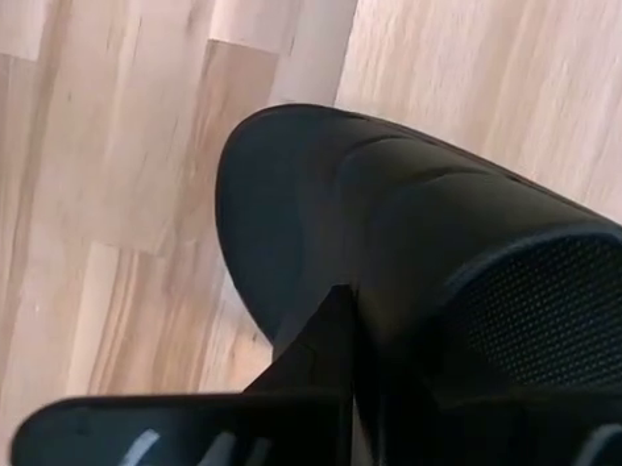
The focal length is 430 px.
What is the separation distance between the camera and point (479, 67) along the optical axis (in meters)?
0.212

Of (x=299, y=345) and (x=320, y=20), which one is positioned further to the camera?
(x=320, y=20)

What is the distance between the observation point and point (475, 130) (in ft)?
0.709

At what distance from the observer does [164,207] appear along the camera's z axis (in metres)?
0.236

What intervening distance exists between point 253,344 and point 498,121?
17.8 centimetres

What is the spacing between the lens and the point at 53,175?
0.237 m

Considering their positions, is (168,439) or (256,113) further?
(256,113)

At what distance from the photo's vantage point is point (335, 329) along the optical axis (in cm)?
7.9

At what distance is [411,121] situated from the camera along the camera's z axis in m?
0.219

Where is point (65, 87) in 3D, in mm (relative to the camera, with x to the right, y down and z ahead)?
(-131, -78, 230)

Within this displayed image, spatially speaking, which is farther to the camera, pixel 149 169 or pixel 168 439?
pixel 149 169

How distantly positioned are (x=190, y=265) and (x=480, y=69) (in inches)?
7.28

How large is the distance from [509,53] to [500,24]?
0.015 m

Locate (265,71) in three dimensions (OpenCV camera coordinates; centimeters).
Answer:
(-2.3, -8.4, 22.2)

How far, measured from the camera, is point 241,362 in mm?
246

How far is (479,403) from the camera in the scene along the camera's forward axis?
0.044 m

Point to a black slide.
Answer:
(423, 245)

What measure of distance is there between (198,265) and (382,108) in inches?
5.14
